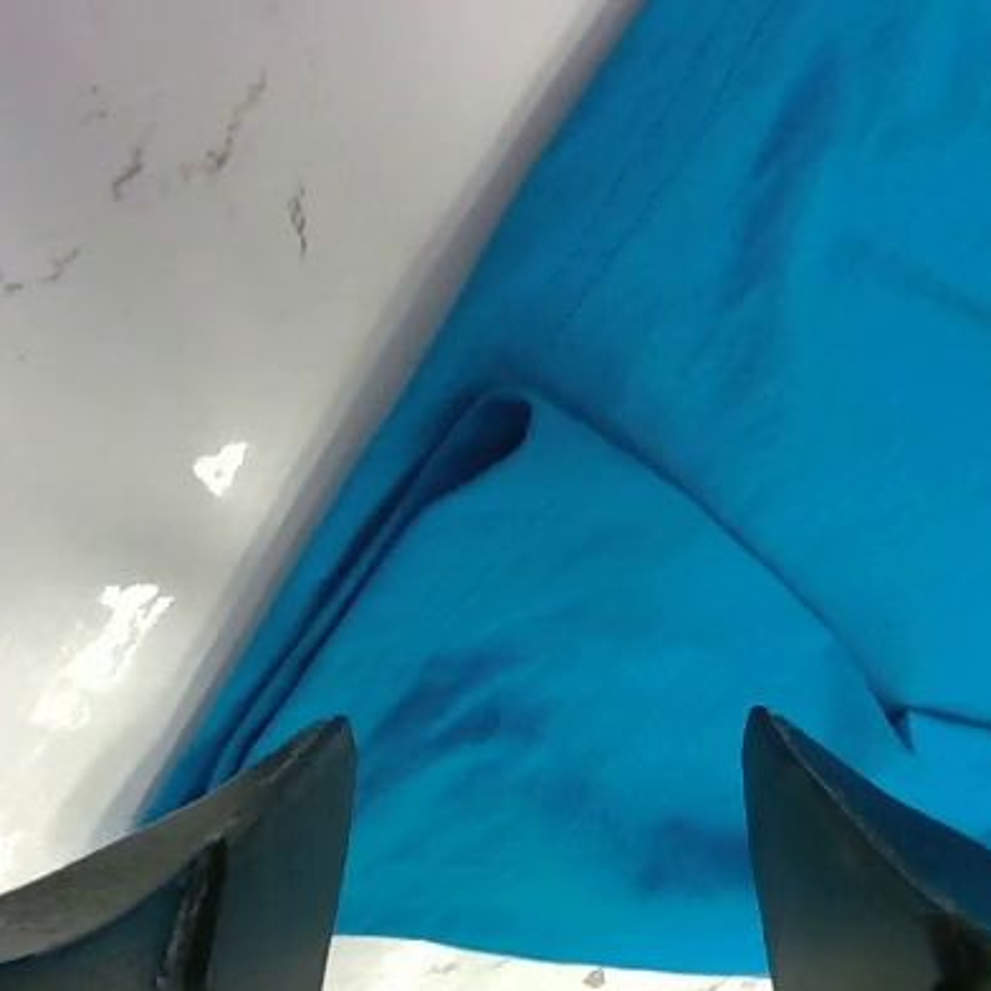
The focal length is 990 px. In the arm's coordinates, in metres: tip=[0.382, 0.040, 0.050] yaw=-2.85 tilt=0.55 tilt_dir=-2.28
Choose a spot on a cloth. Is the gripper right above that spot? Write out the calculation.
Cloth: at (881, 390)
Where the gripper would land: (450, 614)
Offset right in the picture: about 0.095 m
Offset up in the picture: about 0.025 m
Picture right, in the arm's axes = (cos(yaw), sin(yaw)) = (cos(-2.85), sin(-2.85)) = (-0.958, -0.287)
Picture up, in the arm's axes = (-sin(yaw), cos(yaw)) = (0.287, -0.958)
Move = offset right * picture right + offset up * picture up = 0.095 * (-0.958, -0.287) + 0.025 * (0.287, -0.958) = (-0.084, -0.051) m
Goal = tip + move = (0.382, 0.040) + (-0.084, -0.051) = (0.298, -0.011) m
Distance to move = sqrt((-0.084)^2 + (-0.051)^2) = 0.098 m
Lined up (within 0.02 m)? 0.098 >= 0.02, so no
